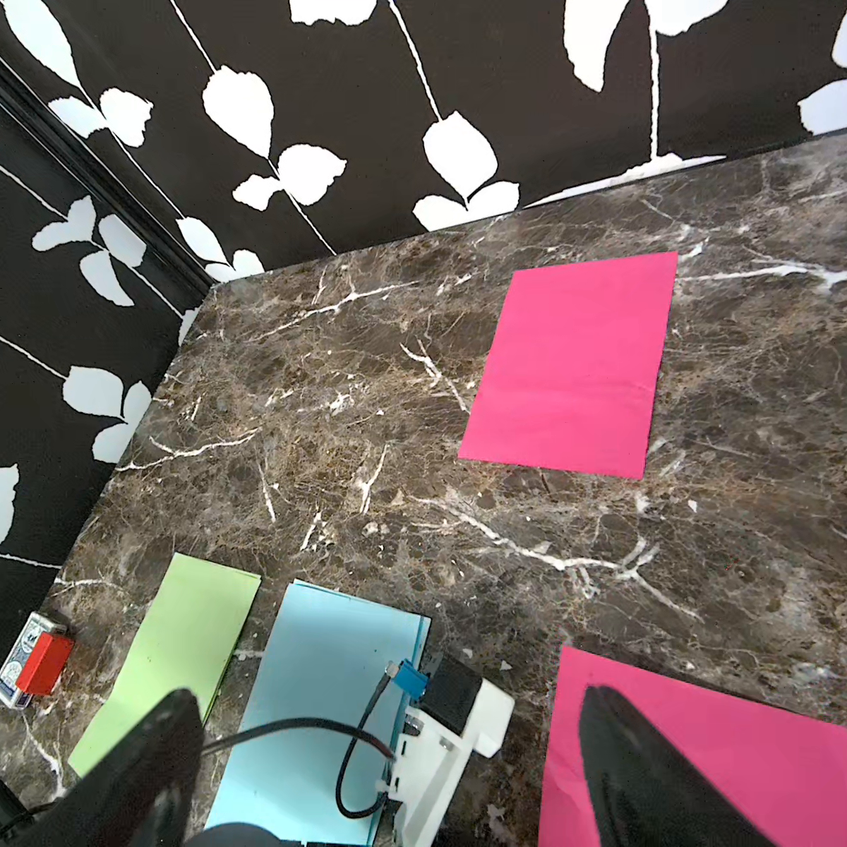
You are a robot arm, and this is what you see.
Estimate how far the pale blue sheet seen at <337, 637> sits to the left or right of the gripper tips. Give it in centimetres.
left 4.2
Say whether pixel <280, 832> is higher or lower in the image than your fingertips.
lower
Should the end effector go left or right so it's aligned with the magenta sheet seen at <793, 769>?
right
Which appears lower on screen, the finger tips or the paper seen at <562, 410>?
the finger tips
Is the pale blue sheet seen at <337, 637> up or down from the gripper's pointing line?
down
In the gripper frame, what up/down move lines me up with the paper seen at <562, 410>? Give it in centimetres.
down 7.5
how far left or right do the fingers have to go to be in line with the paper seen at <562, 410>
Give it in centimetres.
right 14.9
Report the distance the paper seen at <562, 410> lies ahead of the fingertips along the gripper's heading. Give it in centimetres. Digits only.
30.8
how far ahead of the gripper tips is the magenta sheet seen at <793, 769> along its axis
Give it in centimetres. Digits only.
8.6
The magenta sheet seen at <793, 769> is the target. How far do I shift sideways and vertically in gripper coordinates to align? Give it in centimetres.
right 21.1, down 16.5
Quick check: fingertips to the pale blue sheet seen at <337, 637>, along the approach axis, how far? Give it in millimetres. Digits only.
228
